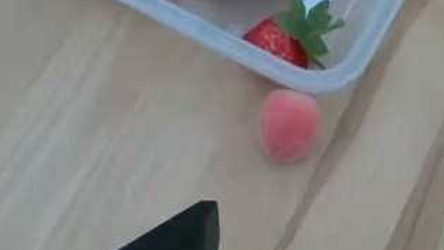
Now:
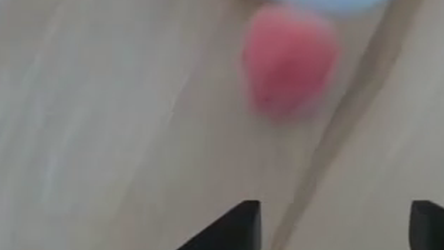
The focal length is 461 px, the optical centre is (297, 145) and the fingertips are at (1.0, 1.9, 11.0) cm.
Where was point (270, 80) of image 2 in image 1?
[278, 137]
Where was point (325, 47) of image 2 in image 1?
[313, 117]
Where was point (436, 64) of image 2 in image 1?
[386, 129]
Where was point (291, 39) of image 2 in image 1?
[291, 111]
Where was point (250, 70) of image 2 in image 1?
[265, 131]
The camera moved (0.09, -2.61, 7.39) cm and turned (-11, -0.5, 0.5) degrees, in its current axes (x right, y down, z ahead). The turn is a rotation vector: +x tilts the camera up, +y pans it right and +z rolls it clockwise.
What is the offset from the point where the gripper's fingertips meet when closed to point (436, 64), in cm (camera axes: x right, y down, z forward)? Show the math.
Same point in image 1: (386, 129)
Lens distortion: small
Corrected for the turn = (386, 129) rotated by (11, 0.5, -0.5) degrees = (392, 38)
Disparity in x = 392 − 436 = -44 px
Pixels from centre = 392 − 297 = 95 px
Depth = (focal length × move right − pixels from centre × move ahead) / disparity = (461 × 0.09 − 95 × 7.39) / (-44) = (41.49 − 702.05) / (-44) = -660.56 / (-44) = 15.0 cm
Right of the camera = (x − centre x) × depth / focal length = (436 − 297) × 15.0 / 461 = 4.5 cm
Down from the camera = (y − centre y) × depth / focal length = (64 − 145) × 15.0 / 461 = -2.6 cm
Offset = (right, down, depth) − fingertips = (4.5, -2.6, 15.0) − (1.0, 1.9, 11.0) = (3.5, -4.5, 4.0) cm
Would the fingertips close on that exact spot? no
